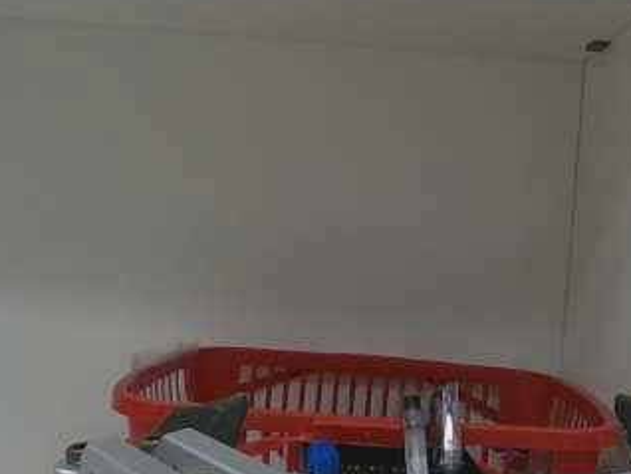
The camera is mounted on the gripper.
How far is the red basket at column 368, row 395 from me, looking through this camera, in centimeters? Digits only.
51.3
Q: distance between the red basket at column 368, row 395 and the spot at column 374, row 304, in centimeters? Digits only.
6.1
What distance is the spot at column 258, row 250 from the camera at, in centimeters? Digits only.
53.1
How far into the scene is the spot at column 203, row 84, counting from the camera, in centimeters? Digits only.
53.4
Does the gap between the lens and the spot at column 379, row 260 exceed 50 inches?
No.
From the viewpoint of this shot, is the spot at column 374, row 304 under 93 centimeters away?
Yes.
